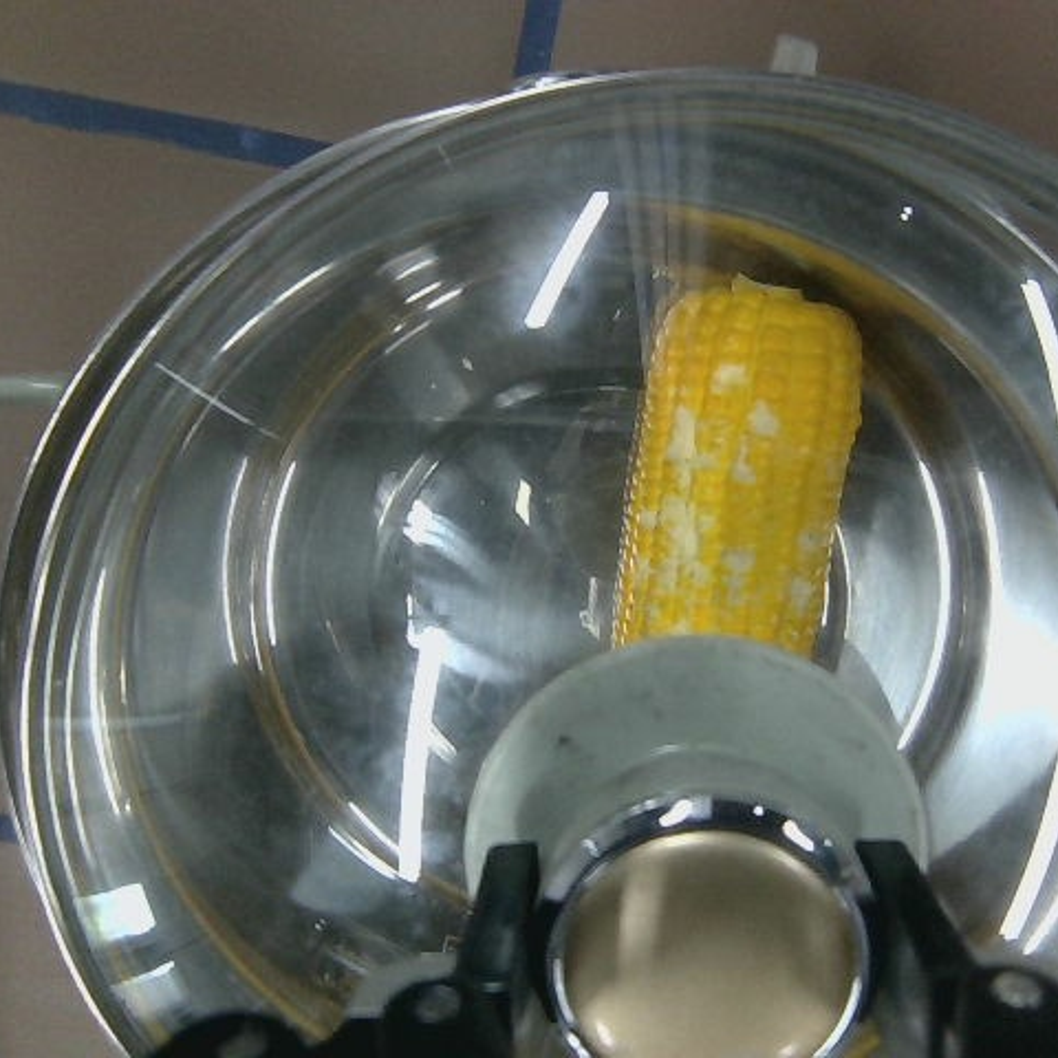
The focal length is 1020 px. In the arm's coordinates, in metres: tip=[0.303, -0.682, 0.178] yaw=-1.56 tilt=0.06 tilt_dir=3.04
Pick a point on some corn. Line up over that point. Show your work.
Corn: at (750, 417)
Spot straight below the gripper: (697, 905)
Offset right in the image ≈ 0.017 m
Offset up in the image ≈ 0.073 m
Image right, in the arm's axes = (cos(yaw), sin(yaw)) = (cos(-1.56), sin(-1.56)) = (0.011, -1.000)
Image up, in the arm's axes = (-sin(yaw), cos(yaw)) = (1.000, 0.011)
Move = offset right × image right + offset up × image up = 0.017 × (0.011, -1.000) + 0.073 × (1.000, 0.011) = (0.073, -0.016) m
New position = tip + move = (0.303, -0.682) + (0.073, -0.016) = (0.376, -0.698) m
Length of the move = √(0.073² + (-0.016)²) = 0.075 m
Lined up before the move (within 0.02 m)? 0.075 ≥ 0.02, so no
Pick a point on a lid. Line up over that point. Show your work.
Lid: at (318, 538)
Spot straight below the gripper: (697, 905)
Offset right in the image ≈ -0.095 m
Offset up in the image ≈ 0.040 m
Image right, in the arm's axes = (cos(yaw), sin(yaw)) = (cos(-1.56), sin(-1.56)) = (0.011, -1.000)
Image up, in the arm's axes = (-sin(yaw), cos(yaw)) = (1.000, 0.011)
Move = offset right × image right + offset up × image up = -0.095 × (0.011, -1.000) + 0.040 × (1.000, 0.011) = (0.039, 0.095) m
New position = tip + move = (0.303, -0.682) + (0.039, 0.095) = (0.342, -0.587) m
Length of the move = √(0.039² + 0.095²) = 0.103 m
Lined up before the move (within 0.02 m)? 0.103 ≥ 0.02, so no
